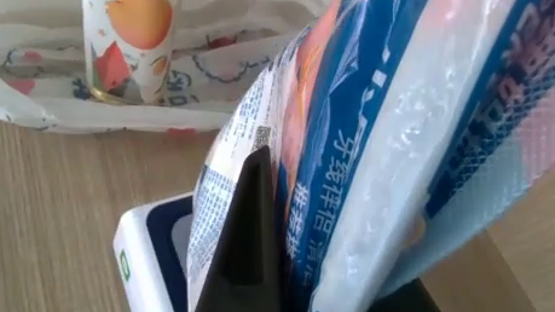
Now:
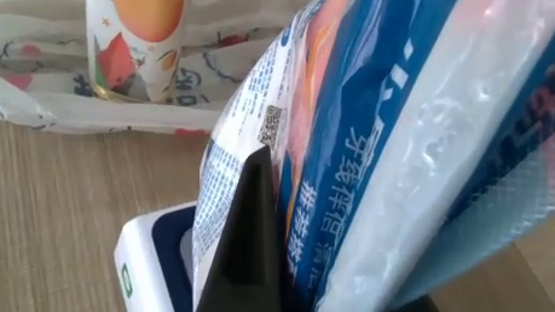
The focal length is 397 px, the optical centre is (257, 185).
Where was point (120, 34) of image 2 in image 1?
[115, 43]
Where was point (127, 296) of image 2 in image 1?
[125, 280]
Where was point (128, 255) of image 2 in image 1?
[126, 243]
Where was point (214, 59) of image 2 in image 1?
[203, 61]
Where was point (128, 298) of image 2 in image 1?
[127, 281]
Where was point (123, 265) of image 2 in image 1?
[122, 252]
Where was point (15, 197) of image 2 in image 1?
[22, 192]
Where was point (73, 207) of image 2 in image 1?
[74, 201]
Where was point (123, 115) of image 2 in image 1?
[120, 116]
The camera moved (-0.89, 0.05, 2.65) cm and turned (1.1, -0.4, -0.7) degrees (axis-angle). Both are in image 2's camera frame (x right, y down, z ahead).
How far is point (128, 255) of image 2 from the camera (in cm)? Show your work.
Same point in image 1: (126, 243)
Lens distortion: small
Corrected for the turn = (126, 243) rotated by (-1.1, 0.4, 0.7) degrees = (128, 249)
Shift in y = 249 − 255 = -6 px, too small to triangulate
Estimated depth ≈ 21.4 cm
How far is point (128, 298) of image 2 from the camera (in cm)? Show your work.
Same point in image 1: (127, 281)
Lens distortion: small
Corrected for the turn = (127, 281) rotated by (-1.1, 0.4, 0.7) degrees = (128, 287)
Shift in y = 287 − 298 = -11 px
Pixels from centre = 287 − 185 = 102 px
Depth = (focal length × move down − pixels from centre × move ahead) ÷ shift = (397 × 0.05 − 102 × 2.65) ÷ (-11) = (19.85 − 270.3) ÷ (-11) = -250.45 ÷ (-11) = 22.8 cm
